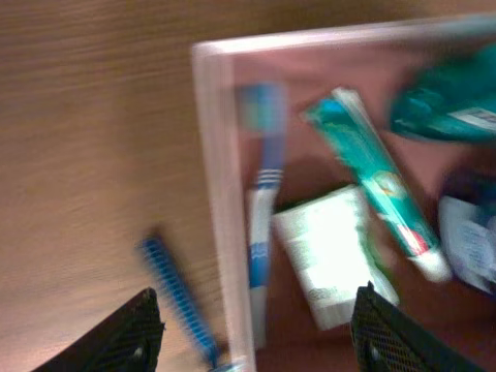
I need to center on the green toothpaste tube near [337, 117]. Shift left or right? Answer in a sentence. To grasp the green toothpaste tube near [337, 117], the jaws have to slide right.
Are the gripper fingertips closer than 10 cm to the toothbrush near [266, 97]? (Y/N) N.
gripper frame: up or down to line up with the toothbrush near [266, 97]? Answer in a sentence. To aim directly at the toothbrush near [266, 97], the end effector must shift, in its own frame, up.
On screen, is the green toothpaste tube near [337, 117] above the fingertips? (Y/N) Y.
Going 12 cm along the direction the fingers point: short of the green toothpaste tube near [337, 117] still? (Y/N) Y.
